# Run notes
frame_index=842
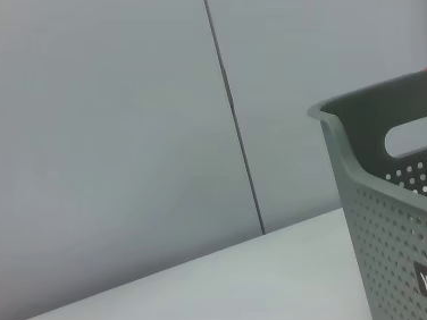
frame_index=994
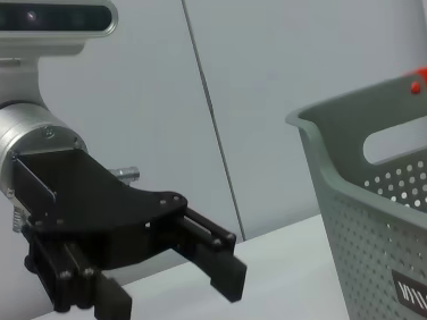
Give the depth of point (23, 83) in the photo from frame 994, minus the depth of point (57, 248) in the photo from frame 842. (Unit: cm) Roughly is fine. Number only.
-37

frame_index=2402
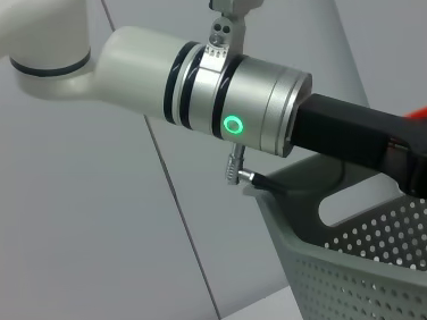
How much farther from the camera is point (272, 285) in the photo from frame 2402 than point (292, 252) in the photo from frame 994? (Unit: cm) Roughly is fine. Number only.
13

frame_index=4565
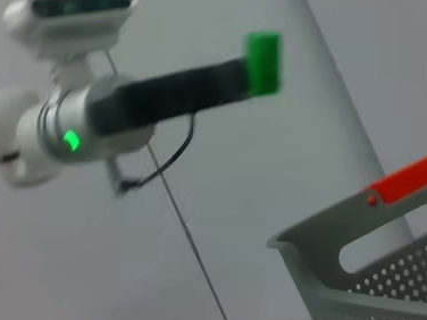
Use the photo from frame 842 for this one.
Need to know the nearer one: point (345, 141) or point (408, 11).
point (345, 141)

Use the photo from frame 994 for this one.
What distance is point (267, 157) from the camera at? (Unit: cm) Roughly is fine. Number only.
86

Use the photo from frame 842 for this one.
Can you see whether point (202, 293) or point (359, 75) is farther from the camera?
point (359, 75)

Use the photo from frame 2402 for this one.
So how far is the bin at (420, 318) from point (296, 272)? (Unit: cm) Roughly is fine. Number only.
15

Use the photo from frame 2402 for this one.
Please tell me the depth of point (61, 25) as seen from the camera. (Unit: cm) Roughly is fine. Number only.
50

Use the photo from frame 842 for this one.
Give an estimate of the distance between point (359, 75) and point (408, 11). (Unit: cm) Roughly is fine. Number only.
10

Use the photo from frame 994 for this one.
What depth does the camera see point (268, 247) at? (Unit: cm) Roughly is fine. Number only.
80

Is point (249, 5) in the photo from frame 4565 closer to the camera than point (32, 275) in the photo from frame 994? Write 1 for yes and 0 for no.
0

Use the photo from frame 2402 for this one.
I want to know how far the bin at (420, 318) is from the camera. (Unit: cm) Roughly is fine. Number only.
36

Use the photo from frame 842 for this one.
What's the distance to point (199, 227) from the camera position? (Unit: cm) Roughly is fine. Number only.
86

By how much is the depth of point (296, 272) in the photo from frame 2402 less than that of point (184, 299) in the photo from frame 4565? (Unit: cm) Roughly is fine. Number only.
38

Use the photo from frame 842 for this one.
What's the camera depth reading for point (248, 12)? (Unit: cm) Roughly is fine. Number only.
82

